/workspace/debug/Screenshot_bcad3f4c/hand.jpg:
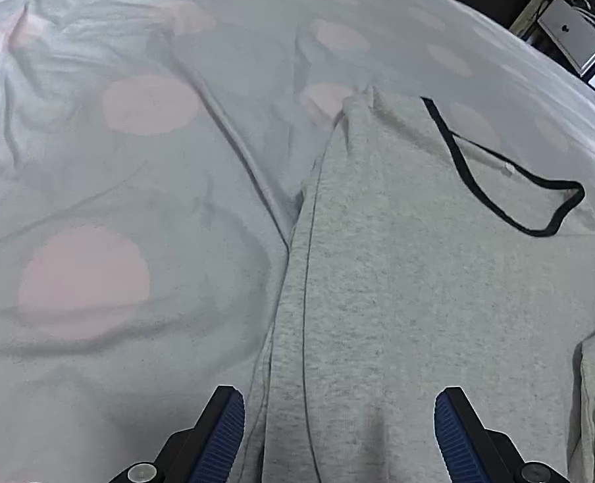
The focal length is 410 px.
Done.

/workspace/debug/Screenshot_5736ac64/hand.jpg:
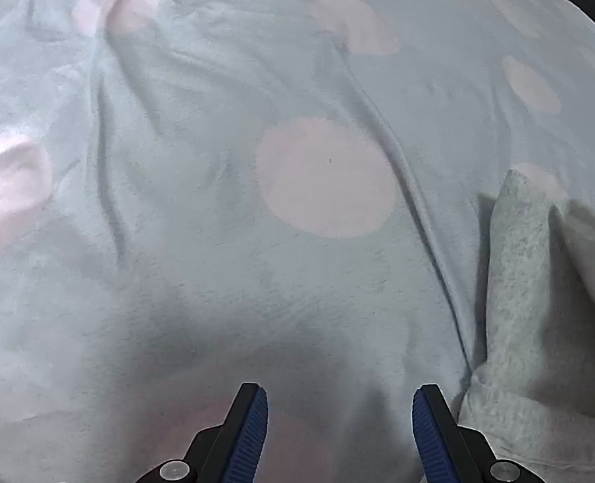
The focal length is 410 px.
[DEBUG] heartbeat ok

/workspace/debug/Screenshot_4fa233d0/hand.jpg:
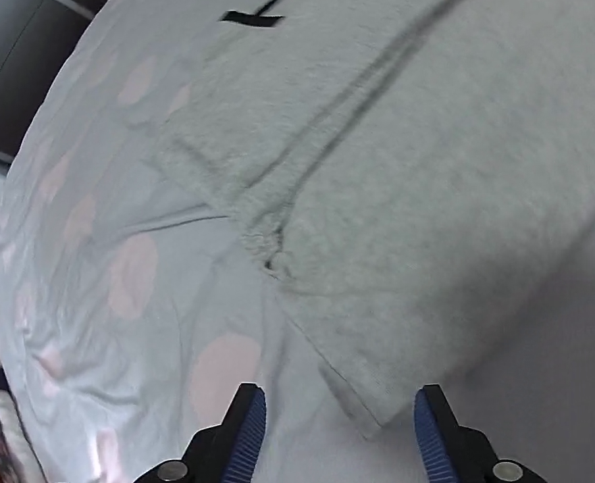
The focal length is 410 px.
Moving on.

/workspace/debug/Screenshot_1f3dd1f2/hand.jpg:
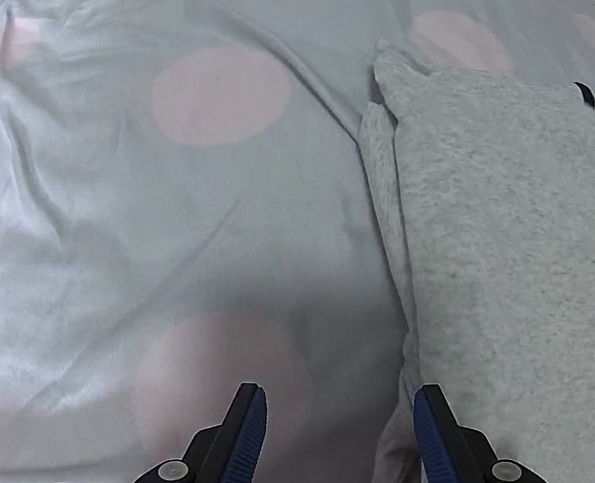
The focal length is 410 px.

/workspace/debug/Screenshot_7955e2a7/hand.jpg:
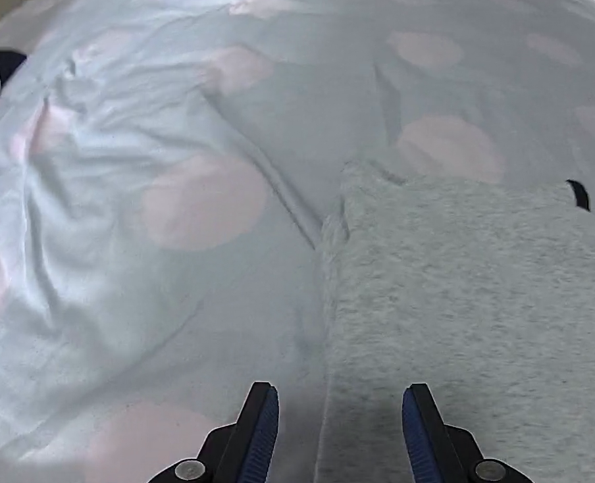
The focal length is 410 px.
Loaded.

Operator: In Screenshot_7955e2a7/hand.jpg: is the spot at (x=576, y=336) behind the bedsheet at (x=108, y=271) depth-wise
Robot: no
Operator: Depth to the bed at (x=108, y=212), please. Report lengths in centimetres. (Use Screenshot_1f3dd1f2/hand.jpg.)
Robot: 17.2 cm, roughly.
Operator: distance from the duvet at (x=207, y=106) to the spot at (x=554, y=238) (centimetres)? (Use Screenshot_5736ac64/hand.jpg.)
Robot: Roughly 19.1 cm in a straight line.
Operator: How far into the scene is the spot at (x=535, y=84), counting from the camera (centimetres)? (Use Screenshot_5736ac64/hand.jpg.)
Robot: 31.4 cm, roughly.
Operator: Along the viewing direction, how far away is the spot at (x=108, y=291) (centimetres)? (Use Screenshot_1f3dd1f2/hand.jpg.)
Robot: I'd say 15.9 cm.
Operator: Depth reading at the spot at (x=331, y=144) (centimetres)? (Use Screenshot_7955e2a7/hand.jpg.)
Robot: Estimated at 24.7 cm.
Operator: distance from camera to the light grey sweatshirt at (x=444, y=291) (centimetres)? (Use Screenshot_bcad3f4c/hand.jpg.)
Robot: Close to 26.1 cm.
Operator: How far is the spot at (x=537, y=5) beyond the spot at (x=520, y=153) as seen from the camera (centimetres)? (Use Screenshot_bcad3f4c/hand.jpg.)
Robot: The spot at (x=537, y=5) is 82.6 cm farther back.
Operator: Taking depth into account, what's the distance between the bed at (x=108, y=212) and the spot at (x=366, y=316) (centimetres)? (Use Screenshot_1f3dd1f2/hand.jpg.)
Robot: The distance is about 12.4 cm.
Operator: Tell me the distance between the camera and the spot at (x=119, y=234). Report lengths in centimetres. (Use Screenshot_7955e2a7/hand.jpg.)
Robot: Estimated at 21.4 cm.
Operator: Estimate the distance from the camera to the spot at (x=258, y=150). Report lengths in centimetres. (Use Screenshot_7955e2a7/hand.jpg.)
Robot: Estimated at 24.6 cm.
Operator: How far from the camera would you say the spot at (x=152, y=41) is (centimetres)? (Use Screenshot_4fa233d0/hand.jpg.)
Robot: Depth: 45.2 cm.
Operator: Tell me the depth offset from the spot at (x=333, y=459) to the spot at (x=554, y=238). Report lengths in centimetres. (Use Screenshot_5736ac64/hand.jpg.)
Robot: 3.4 cm, approximately.
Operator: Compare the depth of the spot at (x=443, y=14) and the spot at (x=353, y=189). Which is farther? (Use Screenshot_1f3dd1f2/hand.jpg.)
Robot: The spot at (x=443, y=14) is farther.
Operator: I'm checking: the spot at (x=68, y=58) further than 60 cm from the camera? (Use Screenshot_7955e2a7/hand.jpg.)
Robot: no
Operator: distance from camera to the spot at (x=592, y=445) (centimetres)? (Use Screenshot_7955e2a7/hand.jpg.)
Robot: Close to 12.3 cm.
